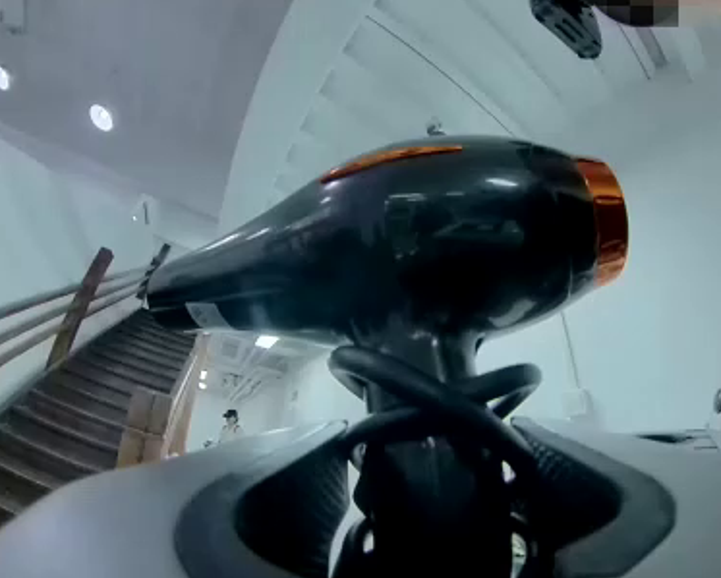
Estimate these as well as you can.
Query: In this picture, how far from the camera is the spot at pixel (646, 312) in cm?
Result: 65.8 cm
Query: Along the viewing direction, how far away is the spot at pixel (271, 198) in cm?
Result: 193.4 cm
Query: Is the spot at pixel (333, 515) farther from the camera than the spot at pixel (673, 188)? Answer yes or no.
Result: no
Query: Please report the distance between the lens and the spot at pixel (300, 86). Answer in cm.
Result: 106.0 cm
Query: Which of the spot at pixel (343, 72) and the spot at pixel (551, 341) is at the front, depth-wise?
Result: the spot at pixel (551, 341)
